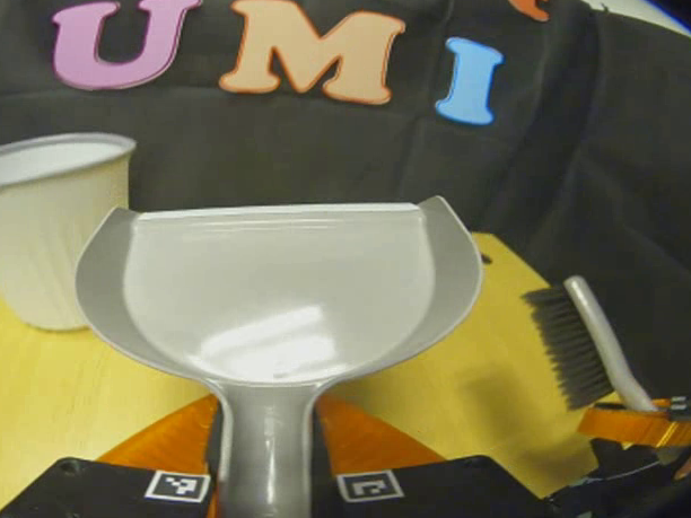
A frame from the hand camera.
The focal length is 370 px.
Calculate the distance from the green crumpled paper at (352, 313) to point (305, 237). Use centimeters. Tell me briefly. This image doesn't seem to have a green crumpled paper in it.
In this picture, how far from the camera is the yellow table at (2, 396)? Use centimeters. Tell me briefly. It's about 16.7 centimetres away.
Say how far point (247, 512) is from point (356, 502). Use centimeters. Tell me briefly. 3.8 centimetres
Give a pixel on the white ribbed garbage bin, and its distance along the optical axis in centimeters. (42, 227), 18.7 centimetres
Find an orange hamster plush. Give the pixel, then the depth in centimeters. I don't see an orange hamster plush.
